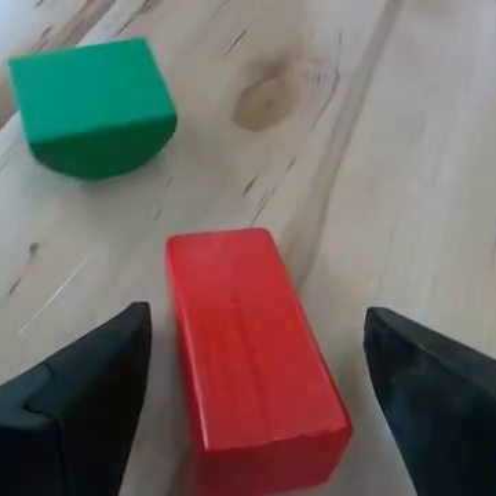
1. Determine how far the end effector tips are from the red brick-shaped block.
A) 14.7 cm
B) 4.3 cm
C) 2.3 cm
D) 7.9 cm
C) 2.3 cm
